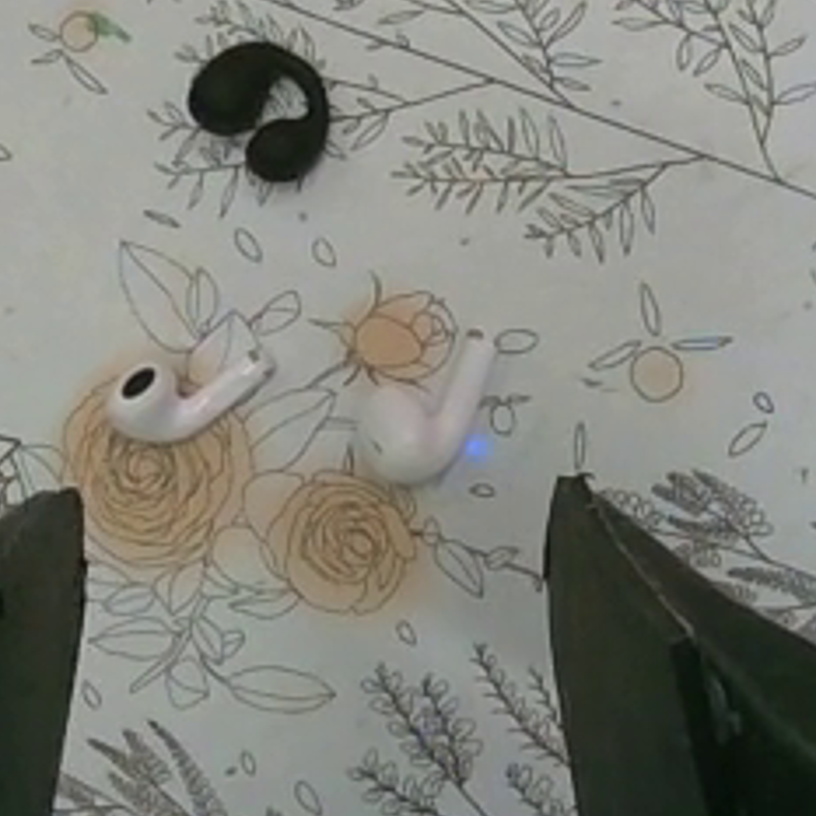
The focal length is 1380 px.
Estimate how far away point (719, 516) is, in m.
0.236
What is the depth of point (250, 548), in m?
0.262
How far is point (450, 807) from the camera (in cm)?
24.9
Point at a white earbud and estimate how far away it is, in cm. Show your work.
Position in the image: (408, 436)
Edges: (365, 458), (485, 385)
Size in the image = √((485 - 365)² + (458 - 385)²) = 140 px
Actual size ≈ 2.5 cm
Distance from the camera = focal length × actual size / size in the image = 1380 × 2.5 / 140 = 24.6 cm
